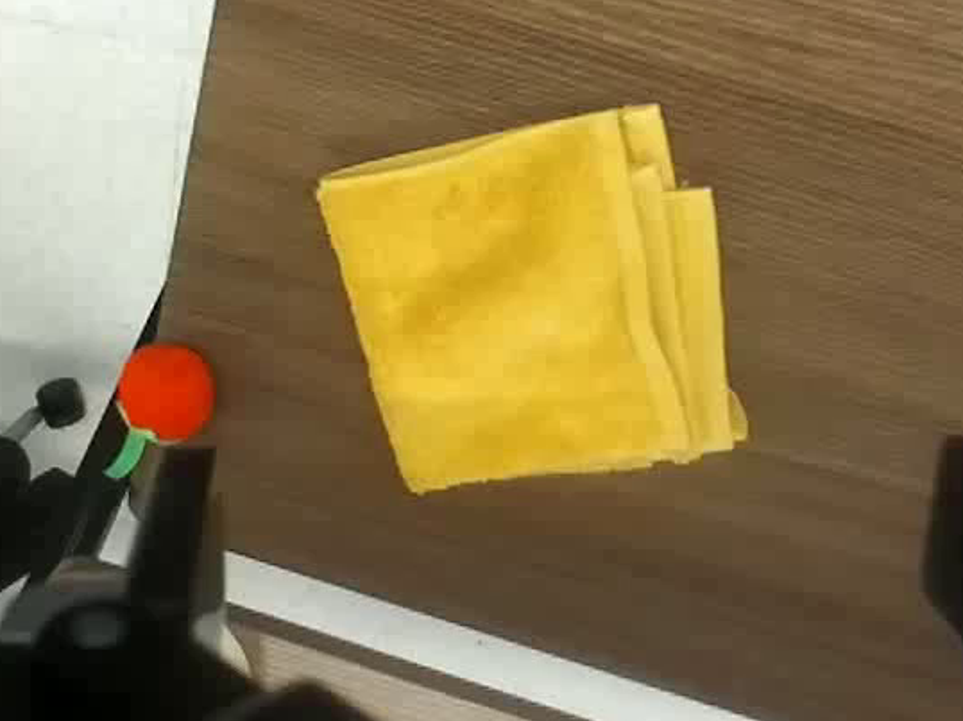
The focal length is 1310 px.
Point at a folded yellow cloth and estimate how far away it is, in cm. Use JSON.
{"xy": [530, 306], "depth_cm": 66.9}
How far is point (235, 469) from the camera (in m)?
0.76
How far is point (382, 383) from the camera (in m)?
0.71
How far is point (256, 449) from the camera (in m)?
0.75
